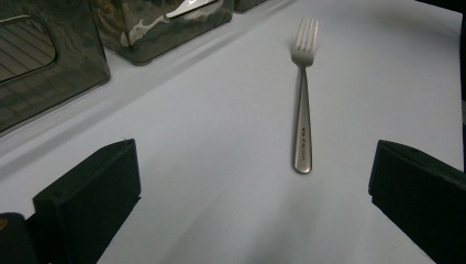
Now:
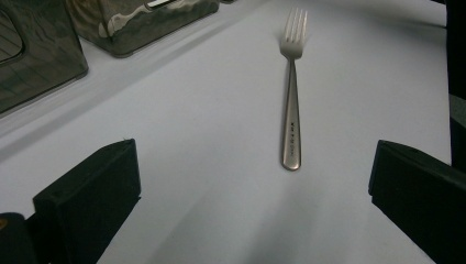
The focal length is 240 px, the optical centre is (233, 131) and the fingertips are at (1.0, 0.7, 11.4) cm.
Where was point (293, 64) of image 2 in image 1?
[304, 71]
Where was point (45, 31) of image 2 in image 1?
[73, 42]
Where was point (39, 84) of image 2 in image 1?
[66, 89]
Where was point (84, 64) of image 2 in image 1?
[107, 71]
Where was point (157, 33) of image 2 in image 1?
[174, 42]
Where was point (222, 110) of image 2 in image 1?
[235, 115]
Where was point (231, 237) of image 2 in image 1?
[244, 235]
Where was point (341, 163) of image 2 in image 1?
[351, 167]
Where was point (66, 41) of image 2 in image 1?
[92, 50]
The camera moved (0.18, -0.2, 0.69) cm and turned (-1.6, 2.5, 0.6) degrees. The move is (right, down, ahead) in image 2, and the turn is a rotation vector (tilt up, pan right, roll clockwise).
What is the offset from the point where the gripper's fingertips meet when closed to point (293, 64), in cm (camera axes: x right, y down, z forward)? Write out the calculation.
Match in image 1: (304, 71)
Lens distortion: small
With the camera's turn undone = (304, 71) rotated by (1.6, -2.5, -0.6) degrees = (293, 64)
Shift in x = 293 - 293 = 0 px, too small to triangulate
Estimated depth: about 23.0 cm
Right of the camera: about 5.8 cm
Down from the camera: about -6.6 cm
Offset = (right, down, depth) - fingertips = (5.8, -6.6, 23.0) - (1.0, 0.7, 11.4) = (4.8, -7.3, 11.6) cm
Between the fingers? no
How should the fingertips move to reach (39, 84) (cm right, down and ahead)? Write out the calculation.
Match in image 1: (66, 89)
Lens distortion: small, but the parallax is too slight for a reliable depth
Estimated depth: about 15.7 cm
Right of the camera: about -12.9 cm
Down from the camera: about -3.2 cm
Offset = (right, down, depth) - fingertips = (-12.9, -3.2, 15.7) - (1.0, 0.7, 11.4) = (-13.9, -3.9, 4.3) cm
Between the fingers? no
